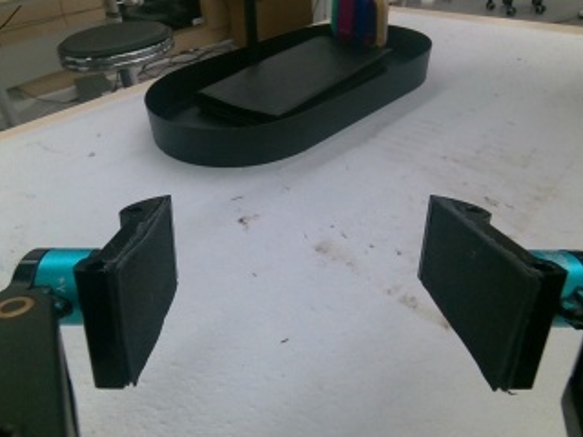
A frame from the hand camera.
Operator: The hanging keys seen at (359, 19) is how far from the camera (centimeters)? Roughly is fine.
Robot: Approximately 41 cm.
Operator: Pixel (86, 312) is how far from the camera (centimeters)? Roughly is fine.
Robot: Approximately 7 cm.
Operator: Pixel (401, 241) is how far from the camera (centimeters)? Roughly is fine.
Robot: Approximately 22 cm.
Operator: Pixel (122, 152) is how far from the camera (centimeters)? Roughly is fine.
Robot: Approximately 30 cm.
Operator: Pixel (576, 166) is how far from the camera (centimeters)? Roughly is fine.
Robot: Approximately 26 cm.
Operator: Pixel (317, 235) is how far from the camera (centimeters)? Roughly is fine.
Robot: Approximately 22 cm.
